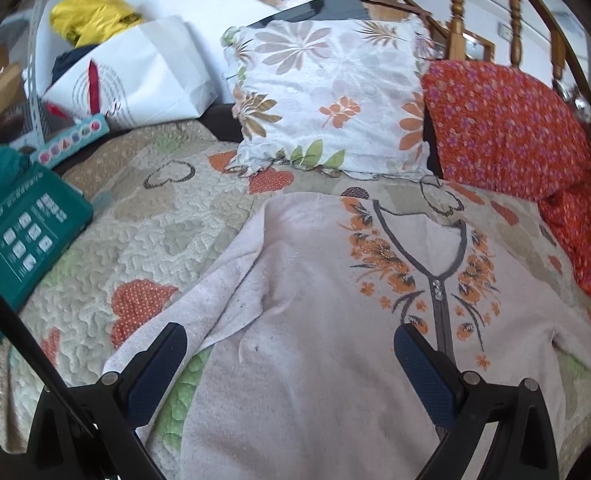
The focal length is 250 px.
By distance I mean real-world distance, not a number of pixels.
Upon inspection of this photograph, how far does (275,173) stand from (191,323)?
0.343m

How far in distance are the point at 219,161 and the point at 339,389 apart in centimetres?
46.9

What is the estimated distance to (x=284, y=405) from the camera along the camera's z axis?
166mm

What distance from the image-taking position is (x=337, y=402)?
0.558 feet

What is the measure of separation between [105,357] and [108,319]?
47 mm

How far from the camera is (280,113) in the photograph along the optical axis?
0.458m

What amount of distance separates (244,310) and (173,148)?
0.531 m

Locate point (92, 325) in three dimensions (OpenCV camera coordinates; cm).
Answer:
(-22.1, 9.0, 18.8)

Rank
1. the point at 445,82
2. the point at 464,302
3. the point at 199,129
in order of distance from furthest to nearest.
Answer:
the point at 199,129
the point at 445,82
the point at 464,302

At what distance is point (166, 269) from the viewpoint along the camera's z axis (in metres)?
0.266

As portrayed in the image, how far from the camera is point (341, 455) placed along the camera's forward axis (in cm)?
13.5

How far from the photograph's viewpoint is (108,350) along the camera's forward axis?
0.174 meters

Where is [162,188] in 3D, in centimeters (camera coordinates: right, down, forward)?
(-24.5, -9.9, 40.3)

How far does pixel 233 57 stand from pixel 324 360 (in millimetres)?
652

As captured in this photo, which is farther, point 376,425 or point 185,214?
point 185,214

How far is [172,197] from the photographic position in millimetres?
382

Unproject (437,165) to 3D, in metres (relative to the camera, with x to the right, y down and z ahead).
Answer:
(0.377, -0.201, 0.558)

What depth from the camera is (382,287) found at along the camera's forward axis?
0.891 feet

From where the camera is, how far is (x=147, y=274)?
0.842ft

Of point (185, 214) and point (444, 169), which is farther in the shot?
point (444, 169)

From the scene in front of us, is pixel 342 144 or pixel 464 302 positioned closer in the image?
pixel 464 302

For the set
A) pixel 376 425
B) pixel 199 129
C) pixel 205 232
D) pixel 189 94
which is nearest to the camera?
pixel 376 425

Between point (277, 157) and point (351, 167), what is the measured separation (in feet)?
0.497
